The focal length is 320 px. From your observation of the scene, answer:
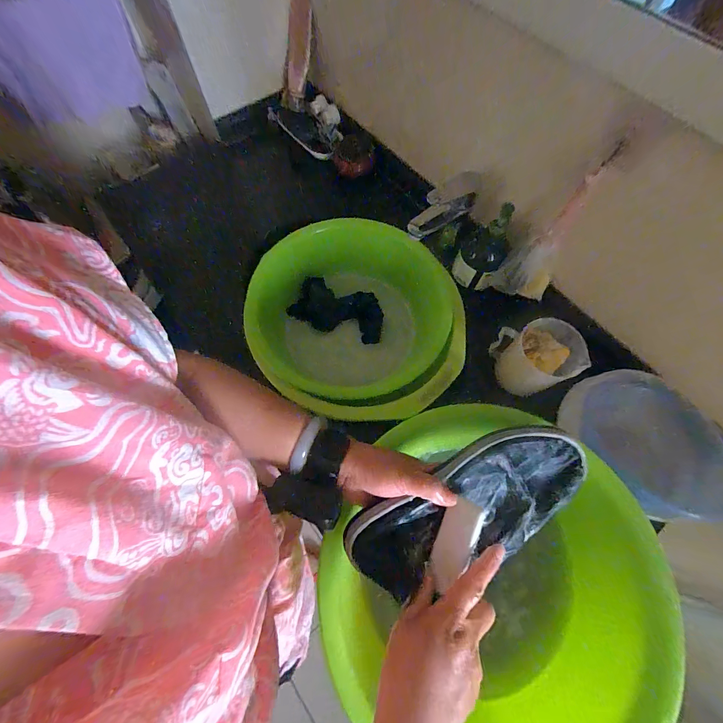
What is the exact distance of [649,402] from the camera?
1.857 feet

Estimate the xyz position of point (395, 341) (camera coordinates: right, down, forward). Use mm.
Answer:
(73, -44, 698)

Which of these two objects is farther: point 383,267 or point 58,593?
point 383,267

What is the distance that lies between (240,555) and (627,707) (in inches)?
16.45

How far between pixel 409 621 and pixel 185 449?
23.0cm

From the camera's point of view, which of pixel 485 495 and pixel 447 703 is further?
pixel 485 495

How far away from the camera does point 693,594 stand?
2.097ft

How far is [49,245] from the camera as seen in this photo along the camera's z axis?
0.485 meters

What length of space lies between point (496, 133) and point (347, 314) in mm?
377

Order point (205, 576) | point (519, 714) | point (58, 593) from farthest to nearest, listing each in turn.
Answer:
point (519, 714), point (205, 576), point (58, 593)

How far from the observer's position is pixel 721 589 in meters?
0.604

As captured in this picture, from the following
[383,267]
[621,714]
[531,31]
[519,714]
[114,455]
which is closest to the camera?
[114,455]

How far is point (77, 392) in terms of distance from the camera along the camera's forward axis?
0.586 ft

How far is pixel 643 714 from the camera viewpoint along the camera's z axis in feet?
1.036

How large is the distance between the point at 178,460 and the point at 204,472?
0.024 m

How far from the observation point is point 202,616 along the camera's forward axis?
201 mm

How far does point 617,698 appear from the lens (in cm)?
33.4

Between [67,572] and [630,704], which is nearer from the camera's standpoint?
[67,572]

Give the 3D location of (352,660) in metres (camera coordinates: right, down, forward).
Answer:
(-0.009, 0.306, 0.332)

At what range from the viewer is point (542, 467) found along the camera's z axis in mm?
346

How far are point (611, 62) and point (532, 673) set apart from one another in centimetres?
68.0

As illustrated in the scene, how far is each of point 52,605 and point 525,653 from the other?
1.627 feet

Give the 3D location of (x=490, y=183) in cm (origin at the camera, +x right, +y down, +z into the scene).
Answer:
(19.2, -26.4, 48.1)
